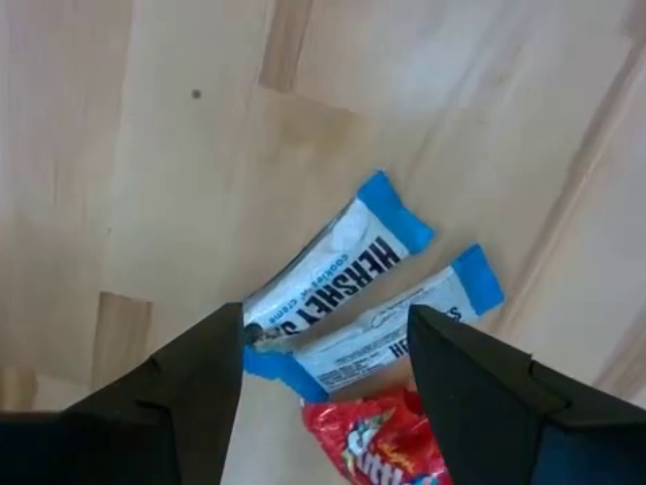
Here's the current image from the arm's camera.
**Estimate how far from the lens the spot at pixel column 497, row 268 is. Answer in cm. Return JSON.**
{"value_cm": 17.8}

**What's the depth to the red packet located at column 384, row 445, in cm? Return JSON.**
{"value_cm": 18.5}

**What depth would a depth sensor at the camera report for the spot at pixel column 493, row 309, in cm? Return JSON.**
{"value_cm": 18.5}

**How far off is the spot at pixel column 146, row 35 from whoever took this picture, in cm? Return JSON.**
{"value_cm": 13.8}

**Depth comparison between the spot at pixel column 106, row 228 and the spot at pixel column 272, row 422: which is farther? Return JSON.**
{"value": "spot at pixel column 272, row 422"}

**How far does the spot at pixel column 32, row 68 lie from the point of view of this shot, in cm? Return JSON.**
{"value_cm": 13.9}

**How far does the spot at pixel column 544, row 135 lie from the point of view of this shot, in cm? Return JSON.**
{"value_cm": 15.8}

